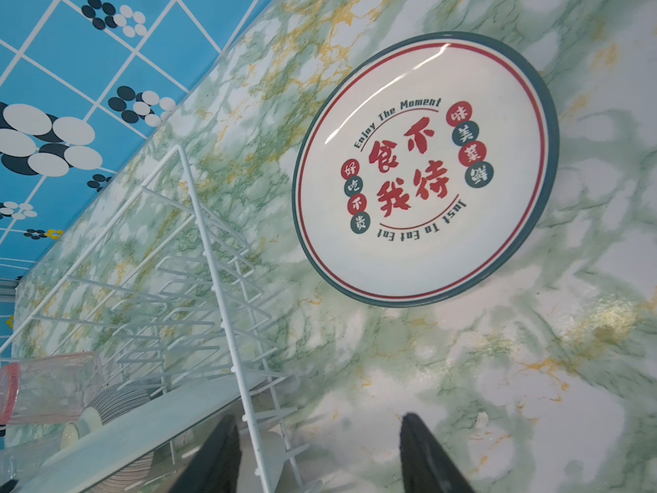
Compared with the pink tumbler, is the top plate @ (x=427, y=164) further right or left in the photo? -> right
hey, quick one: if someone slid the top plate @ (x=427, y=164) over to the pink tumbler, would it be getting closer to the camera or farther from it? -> farther
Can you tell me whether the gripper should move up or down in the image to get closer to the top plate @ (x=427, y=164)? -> up
